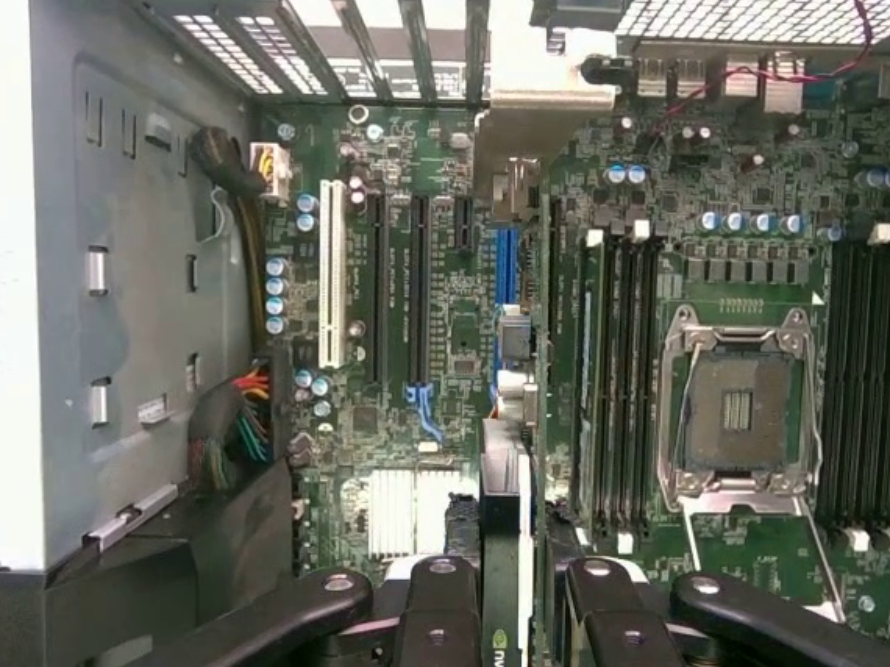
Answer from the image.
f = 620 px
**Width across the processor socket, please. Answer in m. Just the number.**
0.079

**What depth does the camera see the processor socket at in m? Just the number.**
0.302

